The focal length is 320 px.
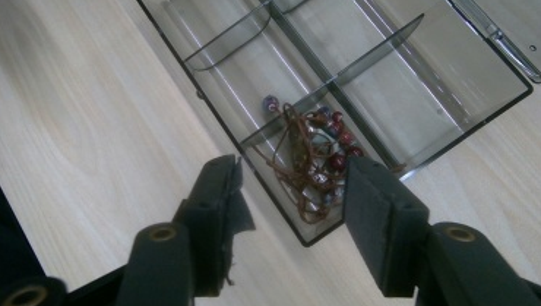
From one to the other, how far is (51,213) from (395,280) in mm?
218

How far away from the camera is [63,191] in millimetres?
206

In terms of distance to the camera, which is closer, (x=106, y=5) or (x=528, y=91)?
(x=528, y=91)

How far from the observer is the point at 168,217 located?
0.646 feet

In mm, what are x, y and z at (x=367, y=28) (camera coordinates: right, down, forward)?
(60, -77, 199)

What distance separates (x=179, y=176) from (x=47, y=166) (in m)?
0.094

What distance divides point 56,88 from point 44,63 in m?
0.022

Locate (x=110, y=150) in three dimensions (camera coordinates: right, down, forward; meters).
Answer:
(-0.106, -0.002, 0.206)

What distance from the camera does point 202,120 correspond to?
0.665ft

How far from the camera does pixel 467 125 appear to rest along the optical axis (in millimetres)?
187

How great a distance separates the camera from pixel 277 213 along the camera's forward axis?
0.625 feet

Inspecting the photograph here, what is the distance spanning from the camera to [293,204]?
0.190m

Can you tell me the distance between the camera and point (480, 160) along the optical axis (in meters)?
0.183

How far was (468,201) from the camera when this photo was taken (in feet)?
0.595

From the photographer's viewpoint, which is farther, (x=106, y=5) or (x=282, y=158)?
(x=106, y=5)

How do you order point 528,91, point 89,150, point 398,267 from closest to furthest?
point 398,267 < point 528,91 < point 89,150

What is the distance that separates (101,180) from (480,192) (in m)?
0.230

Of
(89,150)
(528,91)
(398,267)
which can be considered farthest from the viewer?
(89,150)

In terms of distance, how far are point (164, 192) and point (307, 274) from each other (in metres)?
0.101

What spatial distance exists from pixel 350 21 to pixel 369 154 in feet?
0.276

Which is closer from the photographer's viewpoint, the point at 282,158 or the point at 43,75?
the point at 282,158

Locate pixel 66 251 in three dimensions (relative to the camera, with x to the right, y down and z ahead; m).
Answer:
(-0.133, 0.064, 0.201)

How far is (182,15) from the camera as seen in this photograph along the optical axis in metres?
0.214
